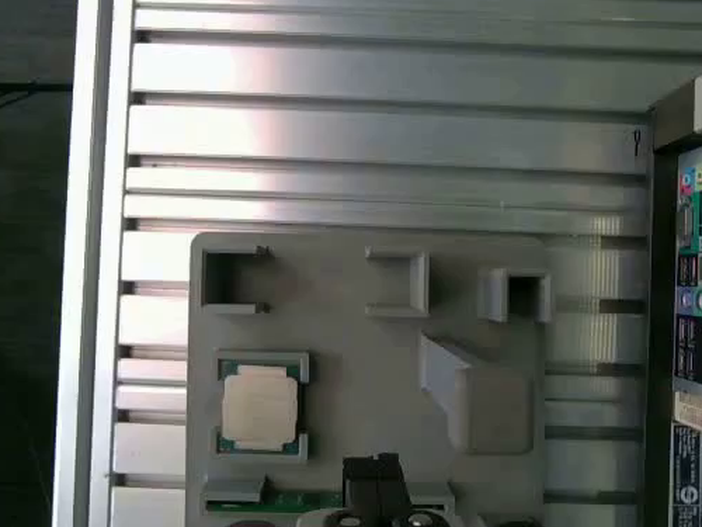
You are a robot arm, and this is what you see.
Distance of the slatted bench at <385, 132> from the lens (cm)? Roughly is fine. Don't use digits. Thirty-five centimetres
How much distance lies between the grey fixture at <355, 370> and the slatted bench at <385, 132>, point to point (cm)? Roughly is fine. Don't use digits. Fifteen centimetres
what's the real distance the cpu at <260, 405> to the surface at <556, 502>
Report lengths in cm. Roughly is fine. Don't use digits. Nineteen centimetres
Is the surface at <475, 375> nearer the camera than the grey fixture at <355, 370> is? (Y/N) Y
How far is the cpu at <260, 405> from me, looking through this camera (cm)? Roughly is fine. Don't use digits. Thirty-two centimetres
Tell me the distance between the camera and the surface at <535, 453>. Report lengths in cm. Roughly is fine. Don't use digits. Thirty-four centimetres
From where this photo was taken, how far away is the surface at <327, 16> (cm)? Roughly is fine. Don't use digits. Thirty-five centimetres
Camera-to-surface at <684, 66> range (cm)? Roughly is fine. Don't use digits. Thirty-six centimetres
